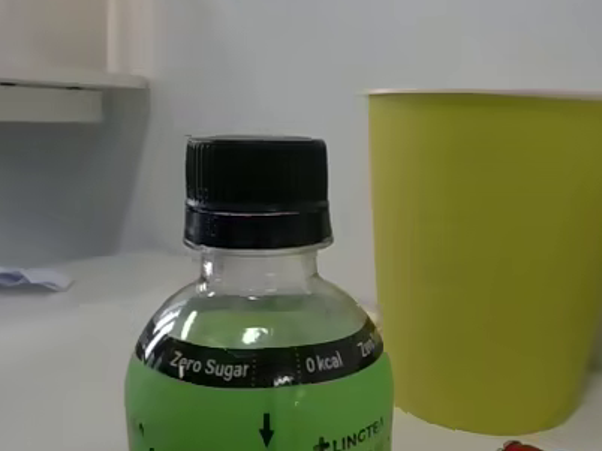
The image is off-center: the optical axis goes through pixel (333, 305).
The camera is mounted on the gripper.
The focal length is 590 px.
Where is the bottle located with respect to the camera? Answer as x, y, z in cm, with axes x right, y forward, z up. (-1.4, 11.4, -2.3)
